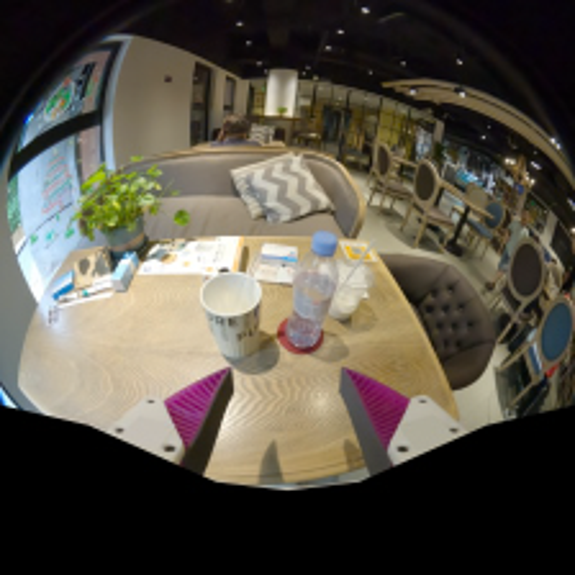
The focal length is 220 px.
the bottle near (317,273) physical width:
0.049 meters
width across the small white cup near (229,301):
0.071 meters
the small white cup near (229,301) camera range:
0.361 meters
closer to viewer the leafy potted plant near (114,204) vs the bottle near (317,273):
the bottle
